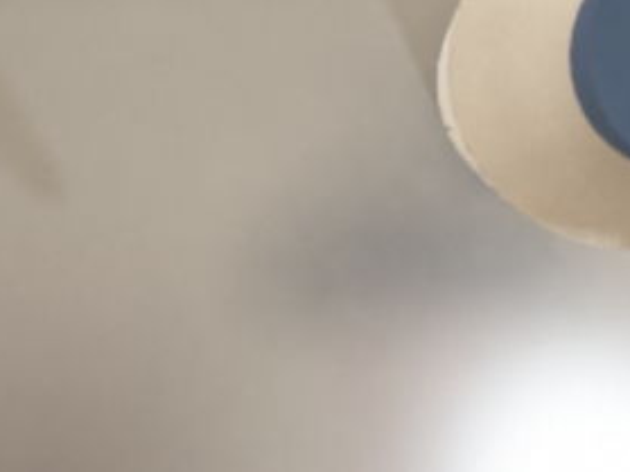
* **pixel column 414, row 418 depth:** 9.2 inches
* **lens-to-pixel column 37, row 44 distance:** 9.1 inches
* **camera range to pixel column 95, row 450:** 9.6 inches
